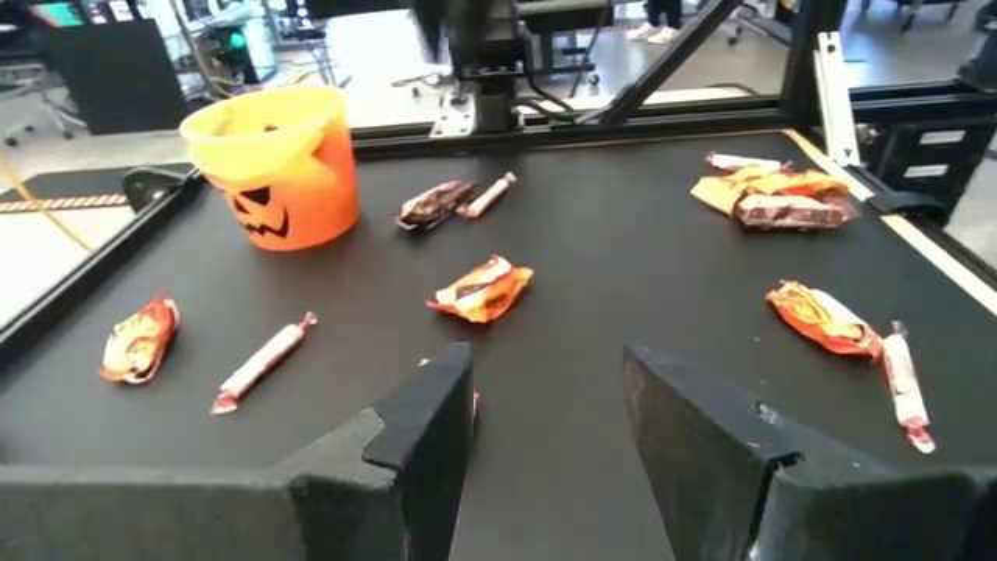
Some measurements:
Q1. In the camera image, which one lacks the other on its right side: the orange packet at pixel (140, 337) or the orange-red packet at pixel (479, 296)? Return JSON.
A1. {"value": "the orange-red packet"}

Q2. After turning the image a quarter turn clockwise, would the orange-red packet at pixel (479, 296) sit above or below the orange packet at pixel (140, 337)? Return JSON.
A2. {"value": "below"}

